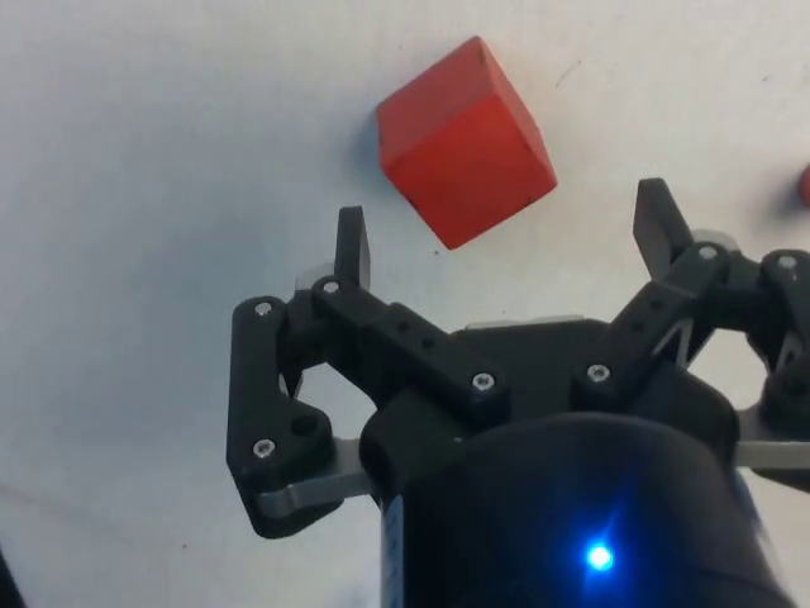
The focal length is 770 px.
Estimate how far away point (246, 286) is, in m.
0.381
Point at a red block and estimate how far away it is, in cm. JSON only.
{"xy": [462, 148], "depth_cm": 27.5}
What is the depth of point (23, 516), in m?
0.499
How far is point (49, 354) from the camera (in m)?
0.408
